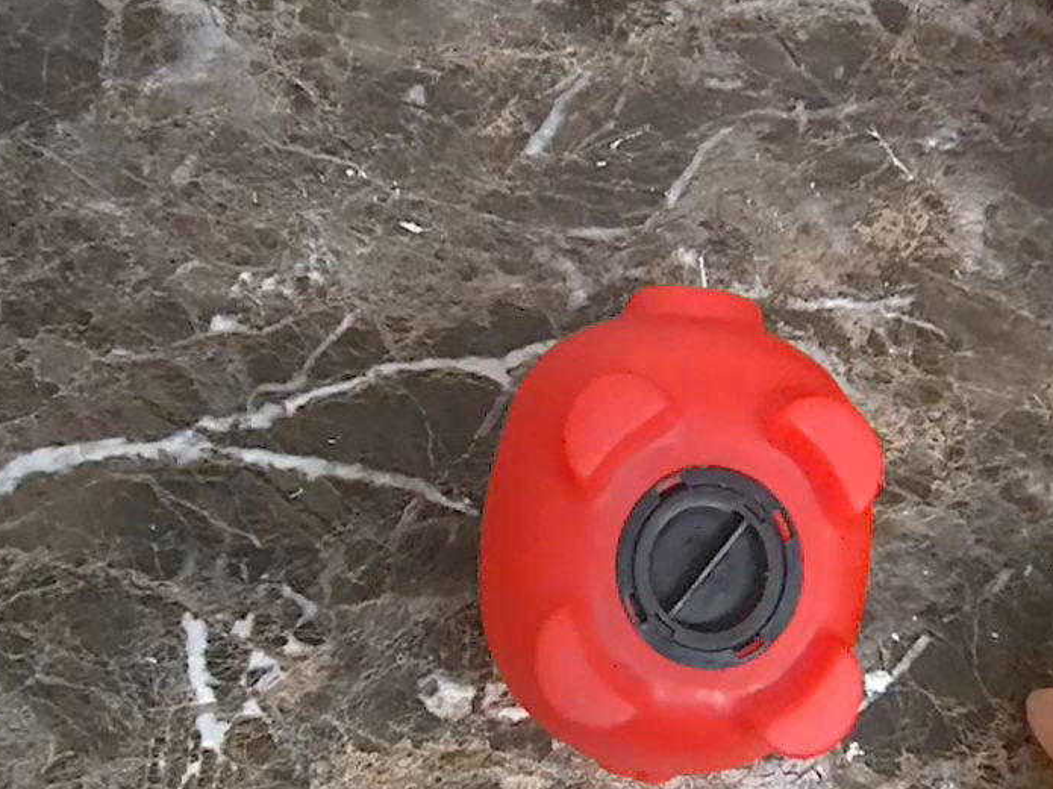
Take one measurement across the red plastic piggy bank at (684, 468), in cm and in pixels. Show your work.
Physical size ≈ 11.6 cm
Opposite edges: (657, 780), (700, 290)
Apparent size = sqrt((700 - 657)^2 + (780 - 290)^2) = 492 px
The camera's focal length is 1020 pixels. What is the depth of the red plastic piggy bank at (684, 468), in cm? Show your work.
Depth = focal length * physical size / apparent size = 1020 * 11.6 / 492 = 24.0 cm
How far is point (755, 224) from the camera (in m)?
0.374
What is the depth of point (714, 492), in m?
0.238
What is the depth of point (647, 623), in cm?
23.3
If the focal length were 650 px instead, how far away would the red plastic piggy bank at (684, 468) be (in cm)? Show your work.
Depth = focal length * physical size / apparent size = 650 * 11.6 / 492 = 15.3 cm
